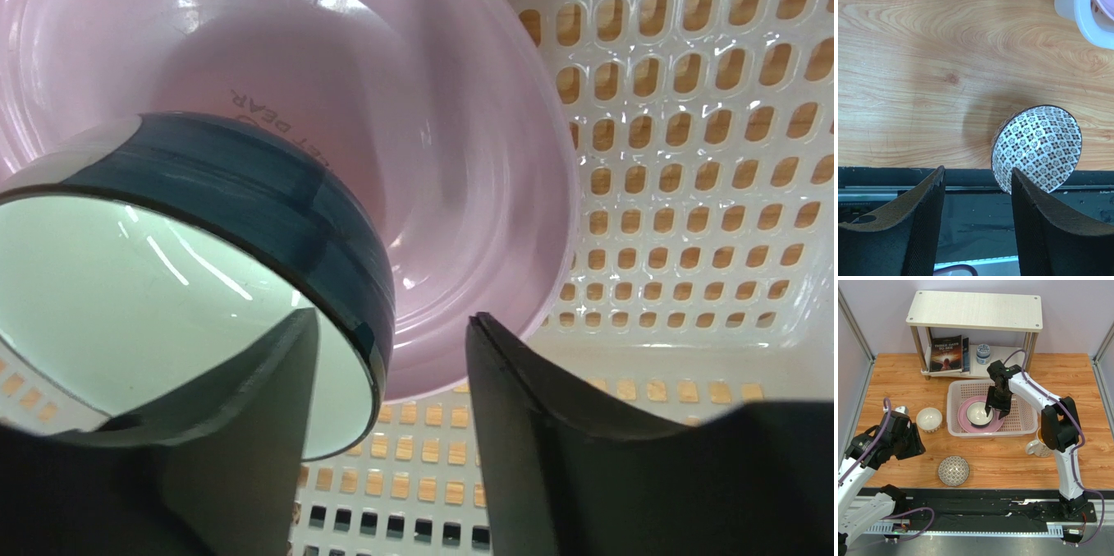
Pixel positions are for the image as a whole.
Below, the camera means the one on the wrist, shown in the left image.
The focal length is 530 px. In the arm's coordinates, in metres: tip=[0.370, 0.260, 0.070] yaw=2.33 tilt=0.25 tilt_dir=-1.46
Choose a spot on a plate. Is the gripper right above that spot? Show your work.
Plate: pixel (439, 125)
Going straight down, the gripper lands at: (388, 319)
Offset right in the picture ≈ 0.006 m
Offset up in the picture ≈ 0.038 m
Picture right, in the arm's axes = (cos(yaw), sin(yaw)) = (cos(2.33), sin(2.33)) = (-0.688, 0.725)
Picture up, in the arm's axes = (-sin(yaw), cos(yaw)) = (-0.725, -0.688)
Move = offset right × picture right + offset up × picture up = 0.006 × (-0.688, 0.725) + 0.038 × (-0.725, -0.688) = (-0.032, -0.022) m
New position = tip + move = (0.370, 0.260) + (-0.032, -0.022) = (0.338, 0.238) m
Length of the move = √((-0.032)² + (-0.022)²) = 0.039 m
Lined up (within 0.02 m)? 0.039 ≥ 0.02, so no
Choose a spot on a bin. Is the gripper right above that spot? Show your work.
Bin: pixel (735, 149)
Going straight down, the gripper lands at: (388, 319)
Offset right in the picture ≈ 0.088 m
Offset up in the picture ≈ 0.038 m
Picture right, in the arm's axes = (cos(yaw), sin(yaw)) = (cos(2.33), sin(2.33)) = (-0.688, 0.725)
Picture up, in the arm's axes = (-sin(yaw), cos(yaw)) = (-0.725, -0.688)
Move = offset right × picture right + offset up × picture up = 0.088 × (-0.688, 0.725) + 0.038 × (-0.725, -0.688) = (-0.088, 0.038) m
New position = tip + move = (0.370, 0.260) + (-0.088, 0.038) = (0.282, 0.298) m
Length of the move = √((-0.088)² + 0.038²) = 0.096 m
Lined up (within 0.02 m)? 0.096 ≥ 0.02, so no
